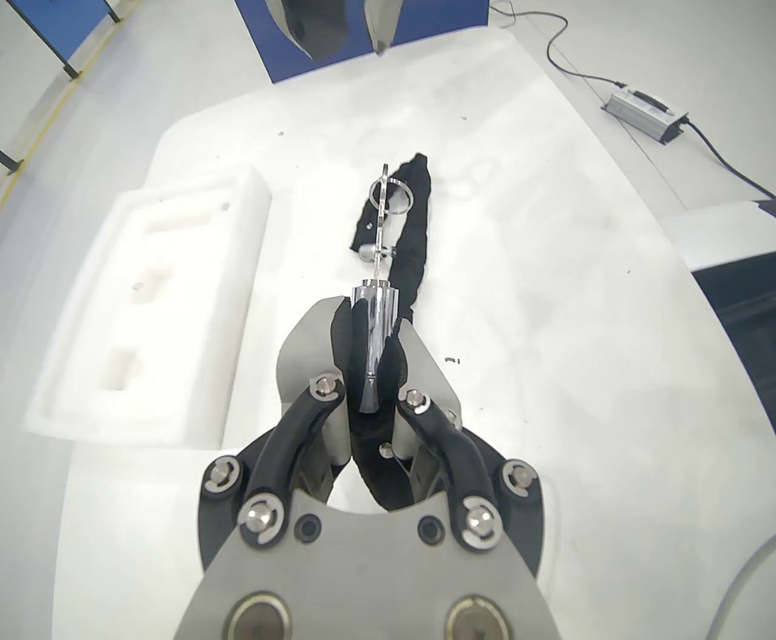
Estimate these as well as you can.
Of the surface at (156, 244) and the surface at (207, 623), the surface at (207, 623) is higher.
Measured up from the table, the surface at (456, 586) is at 17 centimetres.
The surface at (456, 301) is 0 centimetres above the table.
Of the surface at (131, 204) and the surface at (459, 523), the surface at (131, 204) is lower.
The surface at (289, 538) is 17 centimetres above the table.
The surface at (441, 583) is 17 centimetres above the table.
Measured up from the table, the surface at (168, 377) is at 4 centimetres.
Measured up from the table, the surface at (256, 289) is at 0 centimetres.
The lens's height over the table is 24 centimetres.
